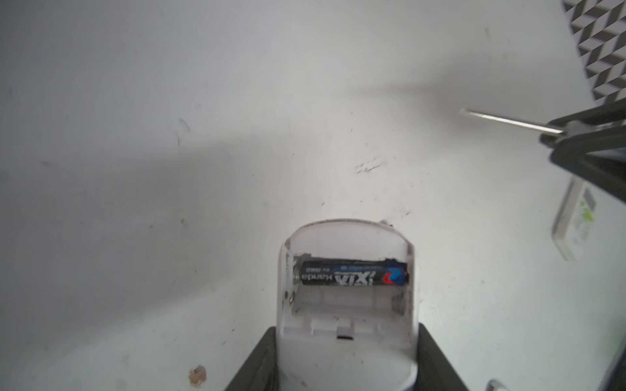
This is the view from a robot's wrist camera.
Prompt: Is the white remote control at (346, 358) nearer the camera than the spot at (315, 198) is? Return a boolean.
Response: True

Prompt: Which of the spot at (581, 131) and the spot at (255, 83) is the camera farther from?
Response: The spot at (255, 83).

Prompt: How far is the spot at (199, 369) from me, looking through this camera in millimetres?
Response: 145 mm.

